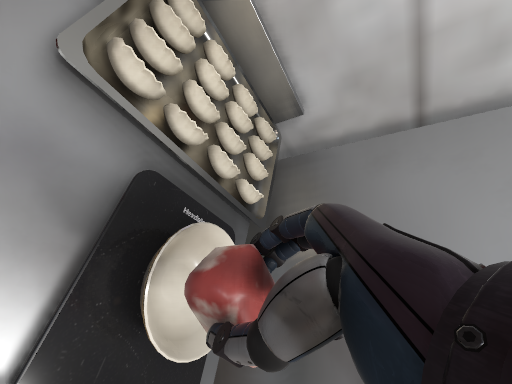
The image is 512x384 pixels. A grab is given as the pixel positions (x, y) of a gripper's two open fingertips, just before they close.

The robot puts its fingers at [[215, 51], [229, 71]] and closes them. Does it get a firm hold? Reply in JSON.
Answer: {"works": false, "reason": "too_narrow"}

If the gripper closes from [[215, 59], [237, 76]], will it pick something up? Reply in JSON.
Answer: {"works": false, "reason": "slips"}

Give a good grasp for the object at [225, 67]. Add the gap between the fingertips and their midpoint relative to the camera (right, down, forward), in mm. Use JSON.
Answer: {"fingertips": [[212, 64], [230, 58]], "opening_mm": 61, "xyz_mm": [-53, -207, 358]}

